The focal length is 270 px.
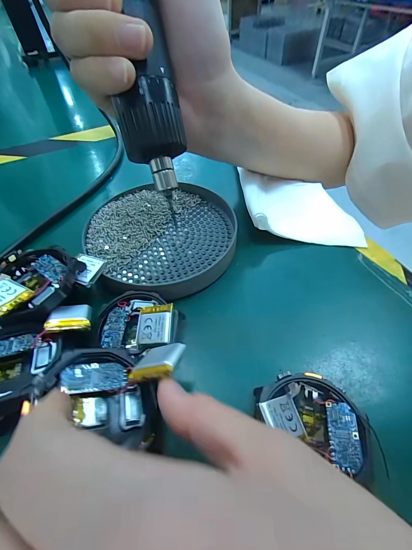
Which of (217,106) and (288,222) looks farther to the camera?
(288,222)

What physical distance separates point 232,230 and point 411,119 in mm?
174

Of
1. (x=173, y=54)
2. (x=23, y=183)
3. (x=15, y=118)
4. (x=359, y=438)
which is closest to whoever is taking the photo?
(x=359, y=438)

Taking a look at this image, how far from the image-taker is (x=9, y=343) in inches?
5.43

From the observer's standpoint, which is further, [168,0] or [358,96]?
[358,96]

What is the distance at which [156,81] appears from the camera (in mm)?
129

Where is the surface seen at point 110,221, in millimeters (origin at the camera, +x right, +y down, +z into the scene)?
(-75, -42, 213)

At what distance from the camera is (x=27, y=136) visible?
2.577 feet

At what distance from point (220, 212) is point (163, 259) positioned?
2.66 inches

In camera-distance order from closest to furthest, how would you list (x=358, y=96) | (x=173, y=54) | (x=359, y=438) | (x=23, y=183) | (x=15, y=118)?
(x=359, y=438) < (x=173, y=54) < (x=358, y=96) < (x=23, y=183) < (x=15, y=118)

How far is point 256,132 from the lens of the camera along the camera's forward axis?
0.621 ft

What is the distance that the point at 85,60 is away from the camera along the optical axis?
123mm

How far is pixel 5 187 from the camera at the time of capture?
333 mm

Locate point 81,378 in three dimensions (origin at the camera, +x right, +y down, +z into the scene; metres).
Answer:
(-0.055, 0.045, 0.120)

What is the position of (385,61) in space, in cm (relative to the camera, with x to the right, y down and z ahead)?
(15.2, -18.0, 22.9)

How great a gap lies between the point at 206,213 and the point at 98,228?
87 mm

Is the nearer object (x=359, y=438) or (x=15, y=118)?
(x=359, y=438)

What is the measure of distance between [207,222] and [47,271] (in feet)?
0.397

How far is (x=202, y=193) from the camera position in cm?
23.9

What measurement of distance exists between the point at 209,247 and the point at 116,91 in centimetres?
11.1

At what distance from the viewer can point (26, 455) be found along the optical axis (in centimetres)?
6.3

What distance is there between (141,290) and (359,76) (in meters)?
0.270

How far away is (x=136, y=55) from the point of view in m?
0.121
